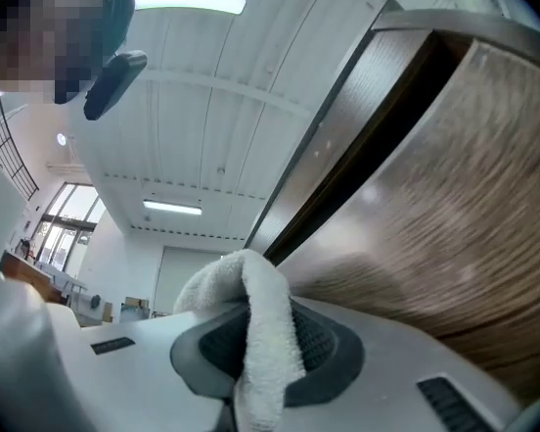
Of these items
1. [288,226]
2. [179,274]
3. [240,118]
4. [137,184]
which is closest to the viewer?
[288,226]

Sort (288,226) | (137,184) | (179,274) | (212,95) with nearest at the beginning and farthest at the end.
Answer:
(288,226) → (212,95) → (137,184) → (179,274)

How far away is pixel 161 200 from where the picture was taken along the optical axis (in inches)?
117.14

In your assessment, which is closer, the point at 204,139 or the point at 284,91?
the point at 284,91

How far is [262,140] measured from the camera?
2346 mm

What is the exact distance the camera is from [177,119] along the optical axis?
1.815 metres

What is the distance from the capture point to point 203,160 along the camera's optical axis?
2.468m

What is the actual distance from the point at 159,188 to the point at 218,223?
1.815 m

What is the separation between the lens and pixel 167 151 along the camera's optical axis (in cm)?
217.8

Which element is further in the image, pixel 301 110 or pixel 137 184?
pixel 137 184

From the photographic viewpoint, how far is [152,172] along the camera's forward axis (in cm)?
243.0

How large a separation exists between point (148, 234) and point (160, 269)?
3.926ft

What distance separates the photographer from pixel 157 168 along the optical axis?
2.375 m

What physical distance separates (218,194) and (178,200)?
3.252 feet

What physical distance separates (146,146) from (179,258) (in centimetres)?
328.3

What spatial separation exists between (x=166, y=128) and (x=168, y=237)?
339.0 centimetres

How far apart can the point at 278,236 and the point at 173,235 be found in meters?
5.122

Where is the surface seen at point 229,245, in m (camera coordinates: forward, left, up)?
(4.789, 1.364, -0.982)

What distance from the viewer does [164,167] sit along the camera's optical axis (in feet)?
7.892

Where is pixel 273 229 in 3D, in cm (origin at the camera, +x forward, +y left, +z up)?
(14.9, -0.3, -1.4)

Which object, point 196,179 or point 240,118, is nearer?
point 240,118

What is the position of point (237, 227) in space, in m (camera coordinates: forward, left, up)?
(4.306, 0.974, -0.347)

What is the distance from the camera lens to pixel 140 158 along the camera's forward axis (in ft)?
6.981
